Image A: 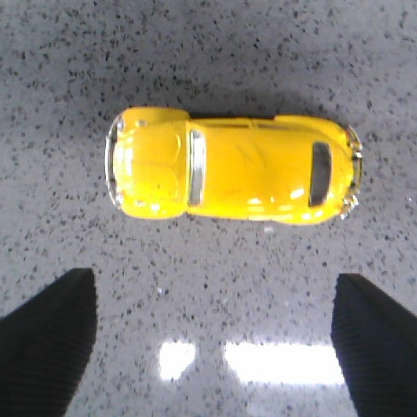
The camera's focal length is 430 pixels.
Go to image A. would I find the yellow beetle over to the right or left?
right
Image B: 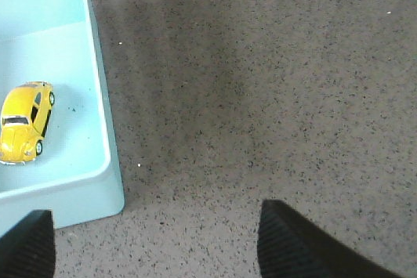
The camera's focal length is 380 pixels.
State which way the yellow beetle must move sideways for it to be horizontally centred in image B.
right
